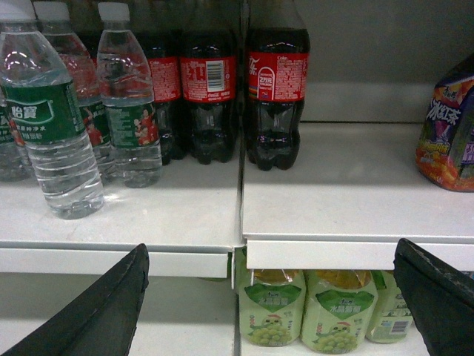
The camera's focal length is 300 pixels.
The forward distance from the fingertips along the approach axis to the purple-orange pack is 27.5 centimeters.
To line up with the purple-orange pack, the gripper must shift right.
